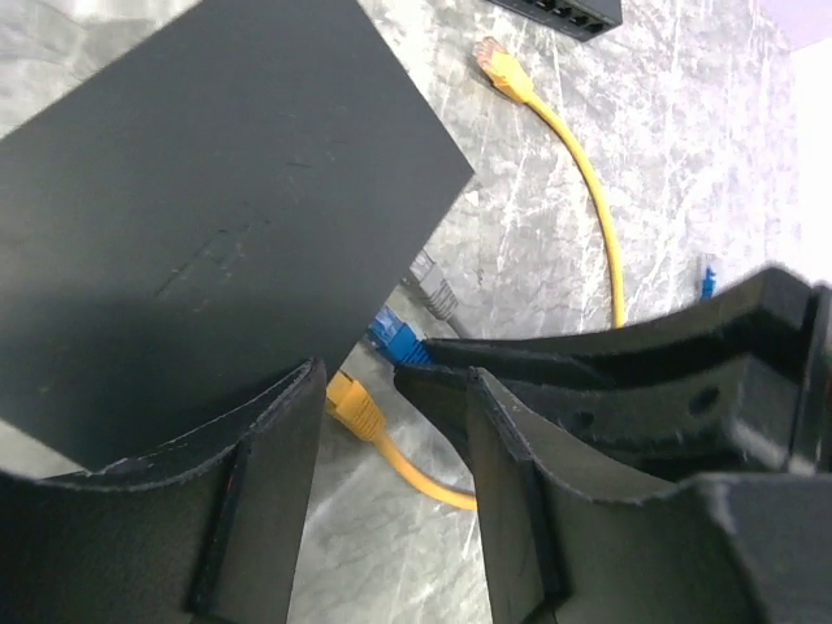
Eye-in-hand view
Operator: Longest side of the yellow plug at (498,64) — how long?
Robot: 3.9cm.
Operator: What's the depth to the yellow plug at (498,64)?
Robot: 24.2cm.
